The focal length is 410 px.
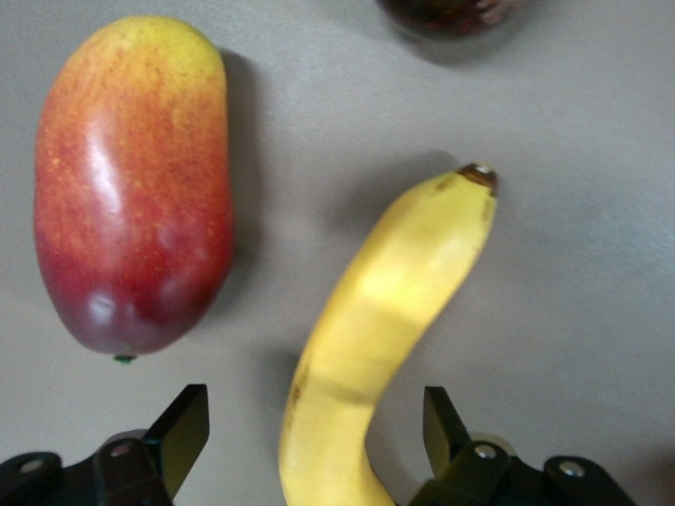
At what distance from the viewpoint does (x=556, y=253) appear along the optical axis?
6.47 inches

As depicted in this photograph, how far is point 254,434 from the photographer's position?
8.22 inches

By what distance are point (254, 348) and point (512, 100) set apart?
0.153 meters

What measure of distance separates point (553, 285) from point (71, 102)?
0.601ft

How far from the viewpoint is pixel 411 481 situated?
20.4 centimetres

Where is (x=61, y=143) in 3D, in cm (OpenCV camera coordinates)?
(-8.3, -3.4, 12.0)

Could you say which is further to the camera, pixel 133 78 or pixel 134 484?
pixel 133 78

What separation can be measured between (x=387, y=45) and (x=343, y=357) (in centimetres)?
11.7

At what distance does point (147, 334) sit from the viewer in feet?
0.473

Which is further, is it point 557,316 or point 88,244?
point 557,316

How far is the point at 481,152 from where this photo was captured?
15.8 centimetres

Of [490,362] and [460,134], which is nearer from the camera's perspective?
[460,134]

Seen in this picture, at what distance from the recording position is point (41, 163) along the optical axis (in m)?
0.124

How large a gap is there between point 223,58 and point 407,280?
11.3 centimetres

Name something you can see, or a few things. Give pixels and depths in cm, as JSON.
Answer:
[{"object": "mango", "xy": [131, 185], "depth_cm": 12.2}]

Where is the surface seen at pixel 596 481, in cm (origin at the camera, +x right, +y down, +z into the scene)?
(6.0, 5.3, 9.5)

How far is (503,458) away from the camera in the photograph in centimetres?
10.5

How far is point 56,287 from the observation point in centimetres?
13.5
